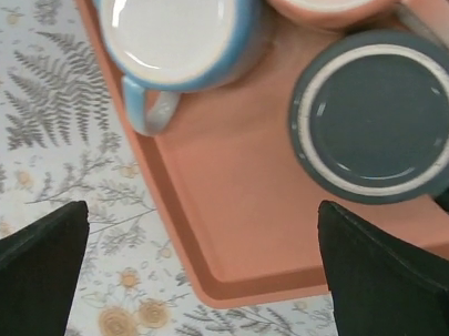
Looking through the camera, the salmon tray seen at (294, 249) is about 13 inches away.
The point at (89, 9) is at a depth of 12 inches.
The distance from the camera to the point at (93, 241) comes out to 15 inches.
The depth of the point at (140, 270) is 15 inches.
Of the point at (324, 44) and the point at (444, 293), the shallower in depth is the point at (444, 293).
In the depth comparison of the point at (414, 82) and the point at (336, 239), the closer one is the point at (336, 239).
